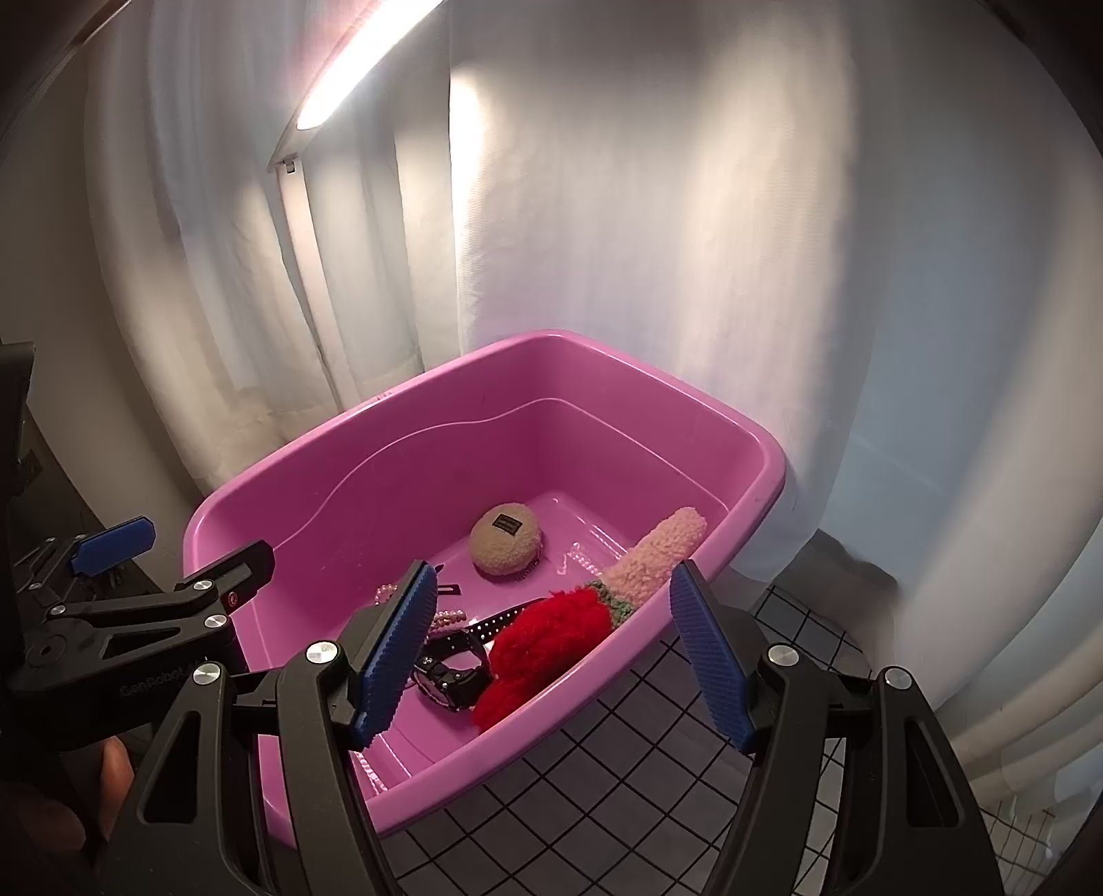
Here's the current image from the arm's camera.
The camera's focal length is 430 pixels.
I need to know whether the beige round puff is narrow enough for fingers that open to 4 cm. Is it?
No.
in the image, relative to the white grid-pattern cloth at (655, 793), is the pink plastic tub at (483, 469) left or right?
Left.
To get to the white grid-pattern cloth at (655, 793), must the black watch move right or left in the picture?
Right.
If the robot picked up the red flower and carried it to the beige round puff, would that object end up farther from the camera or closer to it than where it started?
Farther.
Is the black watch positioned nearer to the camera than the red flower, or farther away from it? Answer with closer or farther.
Farther.
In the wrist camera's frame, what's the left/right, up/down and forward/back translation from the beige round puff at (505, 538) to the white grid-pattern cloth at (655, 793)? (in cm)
Right 12.1 cm; down 18.5 cm; back 13.1 cm.
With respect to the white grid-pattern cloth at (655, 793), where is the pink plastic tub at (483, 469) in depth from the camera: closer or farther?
Farther.
